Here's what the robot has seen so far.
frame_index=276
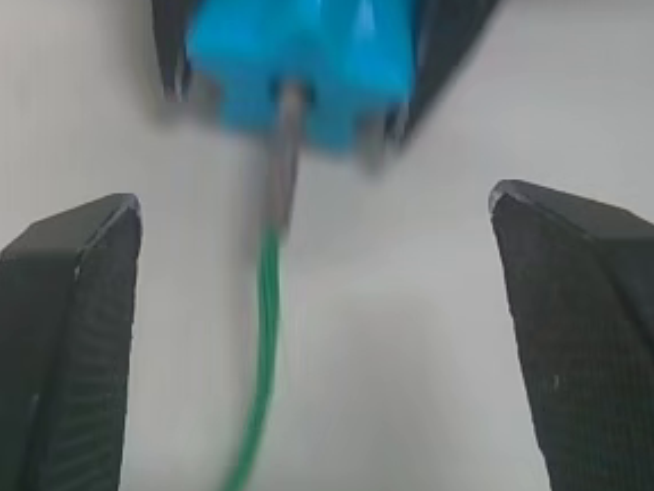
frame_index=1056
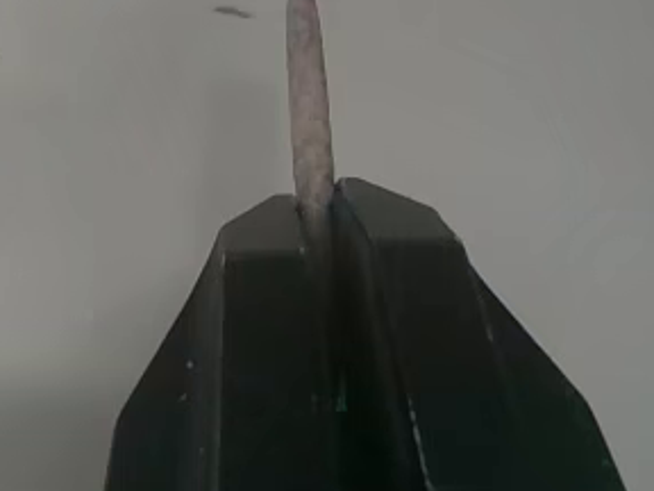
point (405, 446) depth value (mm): 64
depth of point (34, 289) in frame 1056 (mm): 124
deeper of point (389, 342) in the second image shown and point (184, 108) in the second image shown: point (184, 108) in the second image shown
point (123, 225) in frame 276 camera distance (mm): 91
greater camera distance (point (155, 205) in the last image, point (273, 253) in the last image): point (155, 205) in the last image
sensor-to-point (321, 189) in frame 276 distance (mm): 139
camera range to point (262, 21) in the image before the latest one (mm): 122
